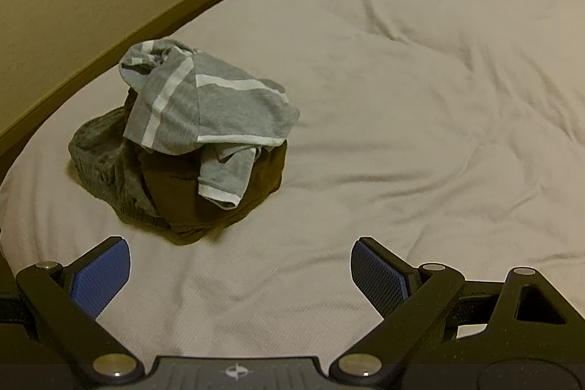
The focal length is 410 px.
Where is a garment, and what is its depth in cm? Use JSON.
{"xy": [197, 101], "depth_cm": 49.9}
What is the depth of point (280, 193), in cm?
56.9
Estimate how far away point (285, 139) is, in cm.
62.1
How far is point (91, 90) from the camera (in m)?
0.77
